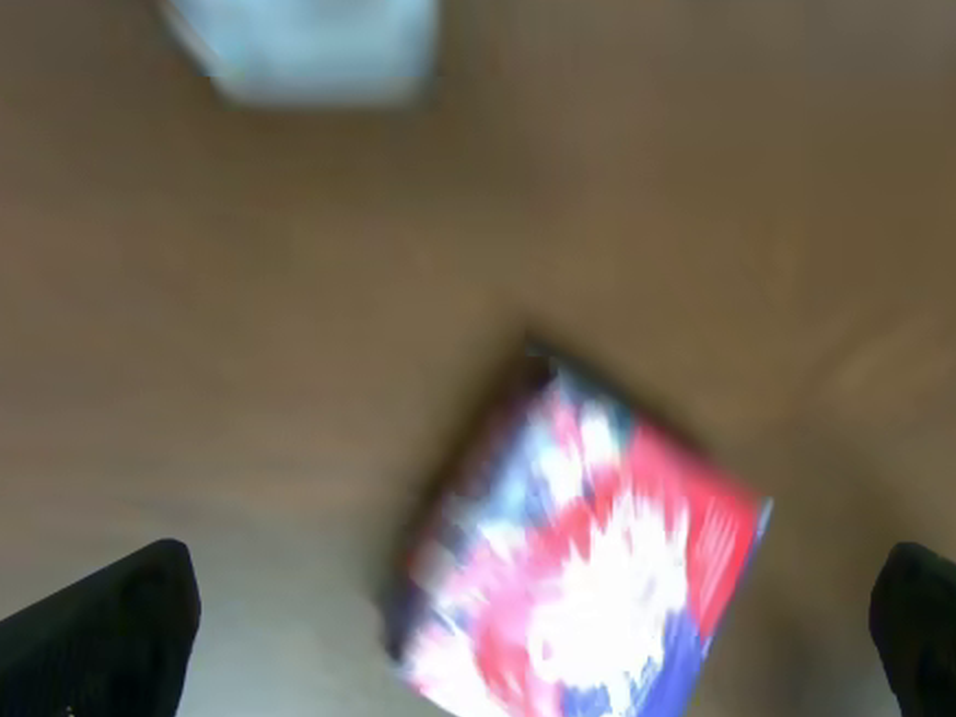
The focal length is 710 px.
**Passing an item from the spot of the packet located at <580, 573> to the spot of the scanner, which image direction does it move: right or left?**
Left

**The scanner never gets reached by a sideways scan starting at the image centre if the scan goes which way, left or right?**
Right

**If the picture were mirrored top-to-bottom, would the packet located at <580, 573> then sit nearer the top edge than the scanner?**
Yes

